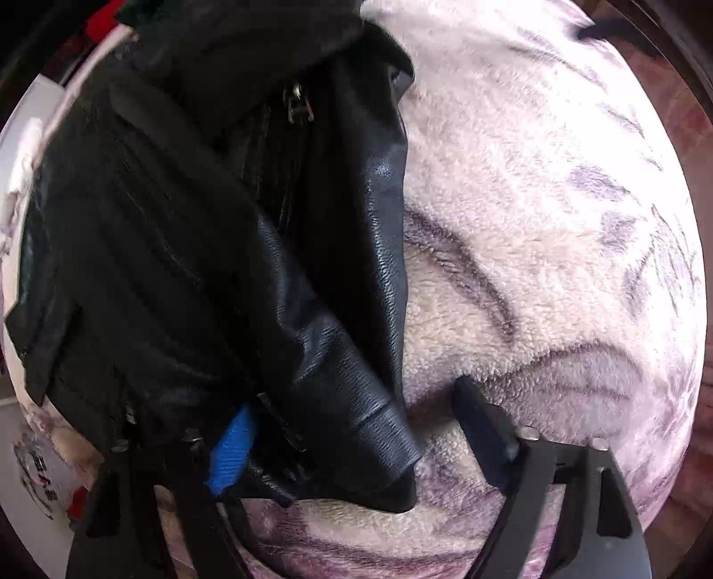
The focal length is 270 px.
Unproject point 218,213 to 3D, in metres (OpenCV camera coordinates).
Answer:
(-0.048, -0.029, 0.081)

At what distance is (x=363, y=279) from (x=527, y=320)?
0.064m

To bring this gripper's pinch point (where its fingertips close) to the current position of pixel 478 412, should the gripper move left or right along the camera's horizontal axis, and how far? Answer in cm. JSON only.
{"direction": "right", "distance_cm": 3.9}

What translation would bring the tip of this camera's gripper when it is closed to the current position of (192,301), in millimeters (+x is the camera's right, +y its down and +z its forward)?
(-58, -34, -47)

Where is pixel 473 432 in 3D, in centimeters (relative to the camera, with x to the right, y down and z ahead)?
(3.8, 4.4, 7.7)

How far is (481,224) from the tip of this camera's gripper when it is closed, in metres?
0.087

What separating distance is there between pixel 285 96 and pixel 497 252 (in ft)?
0.352

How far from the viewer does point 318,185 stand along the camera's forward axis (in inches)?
3.33

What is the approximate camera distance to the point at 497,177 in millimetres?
94

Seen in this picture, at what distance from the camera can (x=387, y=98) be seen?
3.13 inches

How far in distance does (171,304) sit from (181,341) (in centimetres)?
1.4

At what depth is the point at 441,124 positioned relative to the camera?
0.099m

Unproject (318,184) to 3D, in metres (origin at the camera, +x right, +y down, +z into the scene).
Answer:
(-0.013, -0.038, 0.085)

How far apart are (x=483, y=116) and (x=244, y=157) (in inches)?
4.26

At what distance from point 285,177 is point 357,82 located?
0.048 meters

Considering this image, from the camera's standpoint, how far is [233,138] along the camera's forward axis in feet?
0.302

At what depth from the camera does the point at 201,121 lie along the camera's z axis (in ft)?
0.291

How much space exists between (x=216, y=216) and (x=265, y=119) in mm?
49

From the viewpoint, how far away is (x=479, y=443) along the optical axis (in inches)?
2.86

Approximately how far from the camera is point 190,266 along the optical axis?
84 mm

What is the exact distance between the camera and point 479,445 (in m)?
0.073
